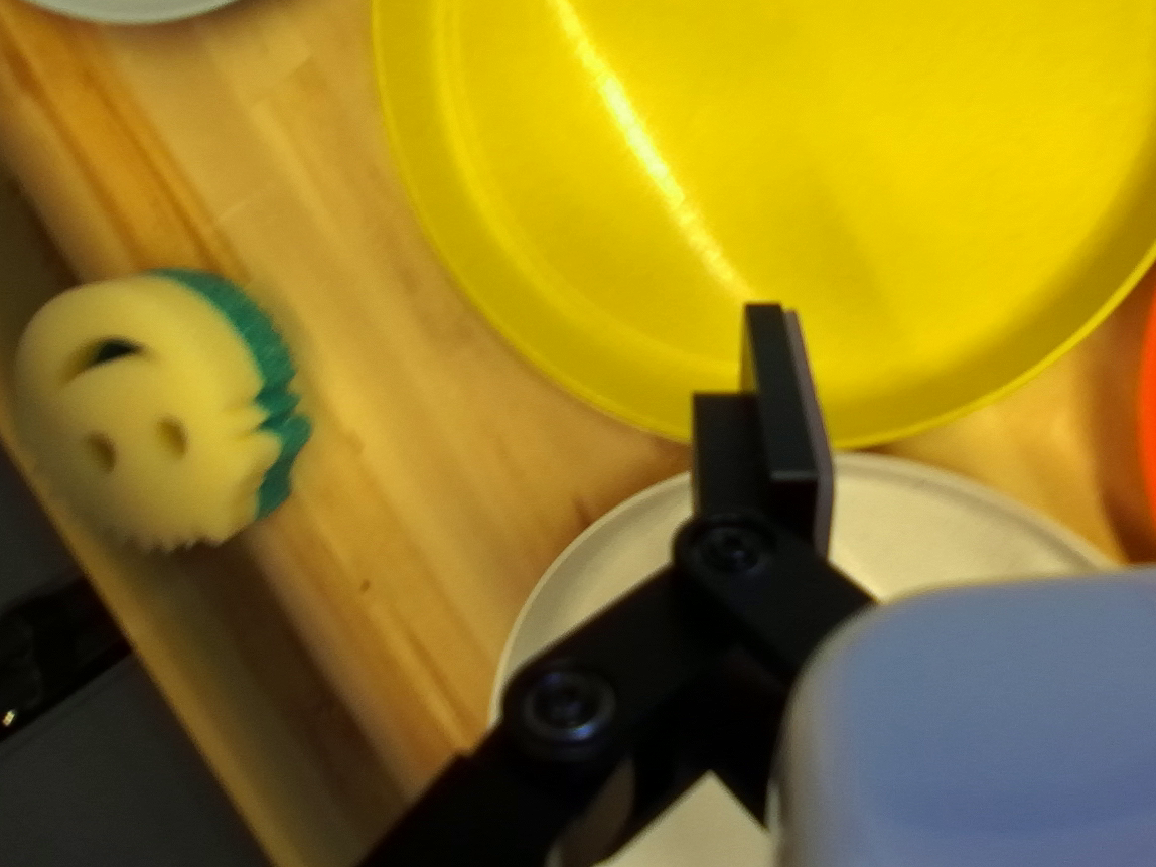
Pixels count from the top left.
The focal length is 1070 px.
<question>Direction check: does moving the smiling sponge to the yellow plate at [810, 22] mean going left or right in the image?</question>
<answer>right</answer>
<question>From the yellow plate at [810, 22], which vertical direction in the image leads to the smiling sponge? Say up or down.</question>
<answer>down</answer>
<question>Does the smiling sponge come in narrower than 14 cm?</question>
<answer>yep</answer>
